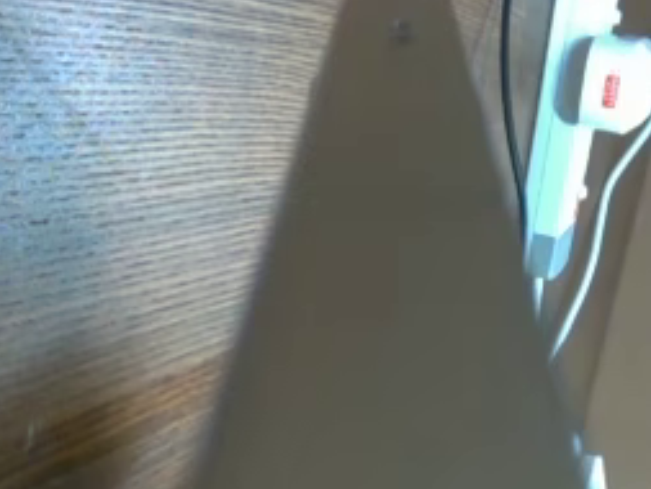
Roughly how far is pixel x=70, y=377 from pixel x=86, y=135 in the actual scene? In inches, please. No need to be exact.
2 inches
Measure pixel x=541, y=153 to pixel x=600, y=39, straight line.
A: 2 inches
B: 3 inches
B
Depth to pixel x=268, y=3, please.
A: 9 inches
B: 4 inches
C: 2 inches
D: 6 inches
A
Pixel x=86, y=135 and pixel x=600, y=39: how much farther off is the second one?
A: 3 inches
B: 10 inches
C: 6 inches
B
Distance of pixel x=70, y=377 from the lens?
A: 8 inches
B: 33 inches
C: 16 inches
A
